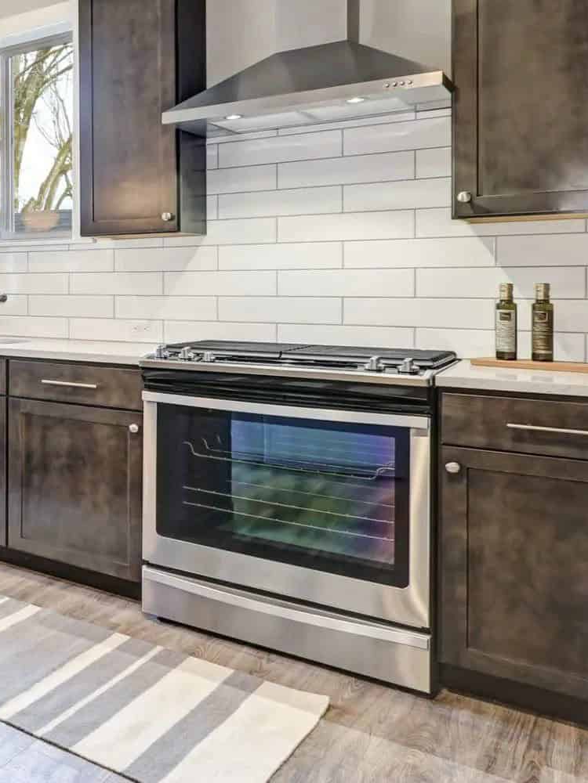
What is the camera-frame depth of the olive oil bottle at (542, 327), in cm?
243.9
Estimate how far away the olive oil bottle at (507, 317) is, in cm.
248.6
